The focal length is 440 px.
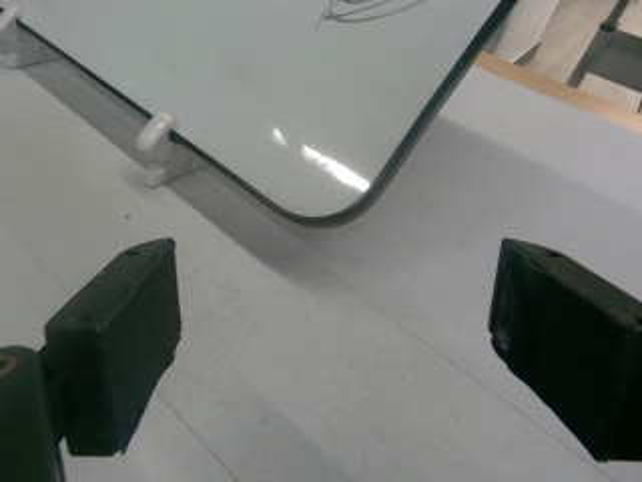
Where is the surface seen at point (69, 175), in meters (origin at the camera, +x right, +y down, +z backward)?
(-0.139, -0.036, -0.231)

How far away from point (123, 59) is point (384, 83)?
15.4cm

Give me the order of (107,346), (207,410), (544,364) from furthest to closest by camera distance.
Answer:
(207,410), (544,364), (107,346)

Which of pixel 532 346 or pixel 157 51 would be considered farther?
pixel 157 51

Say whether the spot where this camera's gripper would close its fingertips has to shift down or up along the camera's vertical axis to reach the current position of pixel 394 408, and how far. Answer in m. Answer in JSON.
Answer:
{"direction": "down", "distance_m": 0.059}

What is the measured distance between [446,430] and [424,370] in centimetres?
2.5

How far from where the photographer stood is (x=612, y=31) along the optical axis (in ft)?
4.275

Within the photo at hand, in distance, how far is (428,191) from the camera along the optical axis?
0.269 metres

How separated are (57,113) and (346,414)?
0.828ft

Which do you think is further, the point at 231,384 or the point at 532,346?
the point at 231,384

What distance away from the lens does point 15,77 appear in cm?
28.8

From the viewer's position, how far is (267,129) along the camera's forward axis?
0.204 meters

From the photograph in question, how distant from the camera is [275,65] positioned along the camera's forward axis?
21.0cm

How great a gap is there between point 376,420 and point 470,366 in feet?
0.167

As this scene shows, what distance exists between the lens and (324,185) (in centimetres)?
19.1

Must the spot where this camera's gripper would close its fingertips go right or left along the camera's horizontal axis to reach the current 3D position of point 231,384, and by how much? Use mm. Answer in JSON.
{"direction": "left", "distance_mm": 37}

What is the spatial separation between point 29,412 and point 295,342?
0.137 meters

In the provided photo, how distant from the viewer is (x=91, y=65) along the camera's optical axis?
25.0 cm

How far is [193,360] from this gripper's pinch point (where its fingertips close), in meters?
0.089

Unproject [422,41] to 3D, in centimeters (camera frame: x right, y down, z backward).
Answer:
(4.3, -8.6, -18.9)

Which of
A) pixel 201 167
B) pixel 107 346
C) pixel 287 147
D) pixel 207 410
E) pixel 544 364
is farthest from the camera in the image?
pixel 201 167

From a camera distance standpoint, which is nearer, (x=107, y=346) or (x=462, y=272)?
(x=107, y=346)

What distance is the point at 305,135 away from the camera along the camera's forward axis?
0.198 metres

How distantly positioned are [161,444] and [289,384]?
5.1cm

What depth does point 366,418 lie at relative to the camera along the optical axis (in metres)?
0.167

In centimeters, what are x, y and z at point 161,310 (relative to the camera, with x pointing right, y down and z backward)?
(-3.2, 1.4, -8.7)

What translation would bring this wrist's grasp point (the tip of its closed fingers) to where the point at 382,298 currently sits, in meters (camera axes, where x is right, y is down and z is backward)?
(0.026, 0.021, -0.095)
